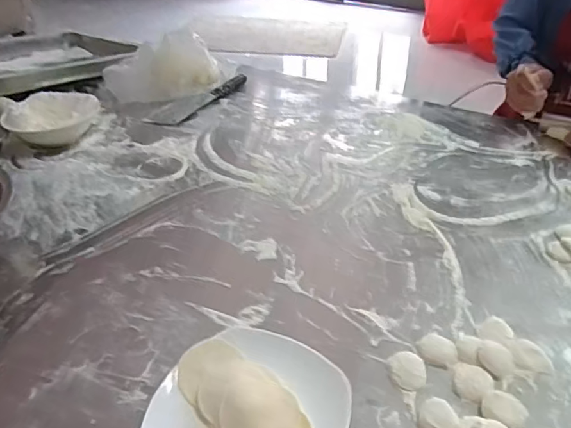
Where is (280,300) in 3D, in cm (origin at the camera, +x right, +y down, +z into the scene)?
(-0.6, 10.6, 62.9)

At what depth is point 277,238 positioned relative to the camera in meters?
0.722

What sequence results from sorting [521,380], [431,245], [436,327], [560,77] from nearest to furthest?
1. [521,380]
2. [436,327]
3. [431,245]
4. [560,77]

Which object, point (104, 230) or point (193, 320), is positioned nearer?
point (193, 320)

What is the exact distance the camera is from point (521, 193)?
804 mm

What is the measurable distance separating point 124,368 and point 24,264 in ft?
0.792

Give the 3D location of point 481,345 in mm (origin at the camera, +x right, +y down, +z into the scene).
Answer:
(209, 139, 547)

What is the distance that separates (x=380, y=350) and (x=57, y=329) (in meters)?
0.367

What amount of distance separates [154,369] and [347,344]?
8.28 inches

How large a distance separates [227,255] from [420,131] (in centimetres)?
49.2

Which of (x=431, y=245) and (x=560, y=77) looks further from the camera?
(x=560, y=77)

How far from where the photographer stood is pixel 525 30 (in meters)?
1.034

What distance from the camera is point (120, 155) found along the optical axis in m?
0.915

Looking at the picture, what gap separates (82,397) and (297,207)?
0.390 metres

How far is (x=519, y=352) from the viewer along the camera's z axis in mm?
547

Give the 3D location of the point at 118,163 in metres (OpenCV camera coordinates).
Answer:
(-0.290, -0.088, 0.892)

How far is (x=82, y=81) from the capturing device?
119.1cm

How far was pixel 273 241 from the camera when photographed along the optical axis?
2.353ft

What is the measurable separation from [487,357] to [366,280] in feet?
0.553

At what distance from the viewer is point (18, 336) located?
58.8cm

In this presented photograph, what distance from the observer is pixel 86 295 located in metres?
0.636

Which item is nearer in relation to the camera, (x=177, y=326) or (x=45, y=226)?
(x=177, y=326)

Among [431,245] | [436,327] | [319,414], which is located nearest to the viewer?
[319,414]
